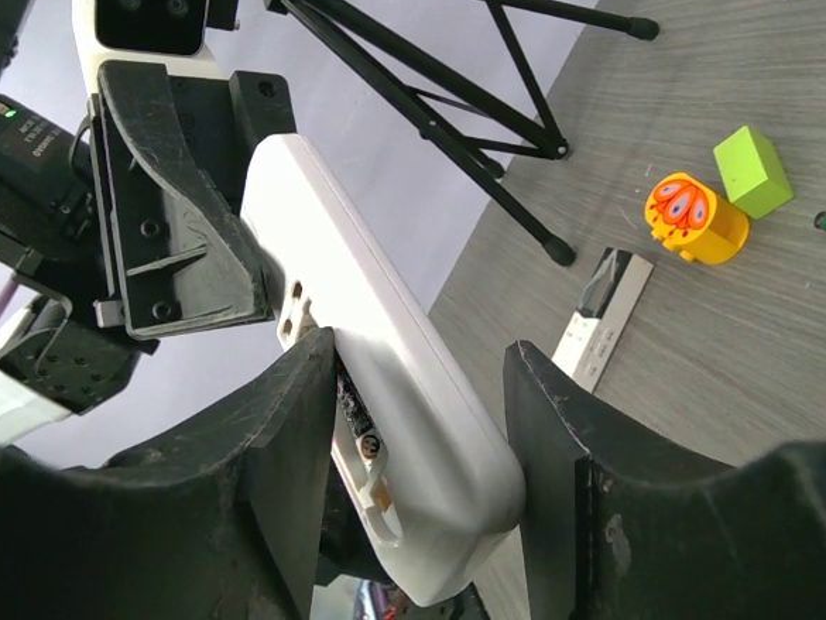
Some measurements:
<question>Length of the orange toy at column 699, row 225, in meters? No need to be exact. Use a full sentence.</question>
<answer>The overall length of the orange toy at column 699, row 225 works out to 0.07 meters.</answer>
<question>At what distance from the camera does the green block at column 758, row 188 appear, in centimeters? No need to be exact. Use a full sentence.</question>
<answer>Seen from the camera, the green block at column 758, row 188 lies at a depth of 35 centimeters.</answer>
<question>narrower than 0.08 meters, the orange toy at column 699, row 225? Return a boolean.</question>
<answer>true</answer>
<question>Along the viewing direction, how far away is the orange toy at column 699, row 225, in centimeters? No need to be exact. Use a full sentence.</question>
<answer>The range from the camera to the orange toy at column 699, row 225 is 36 centimeters.</answer>
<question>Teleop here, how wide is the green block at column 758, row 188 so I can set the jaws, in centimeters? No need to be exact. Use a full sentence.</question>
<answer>The green block at column 758, row 188 is roughly 3 centimeters across.</answer>
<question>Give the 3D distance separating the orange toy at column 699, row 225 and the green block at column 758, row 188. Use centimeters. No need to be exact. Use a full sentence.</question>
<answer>A straight line from the orange toy at column 699, row 225 to the green block at column 758, row 188 would be 4 centimeters long.</answer>
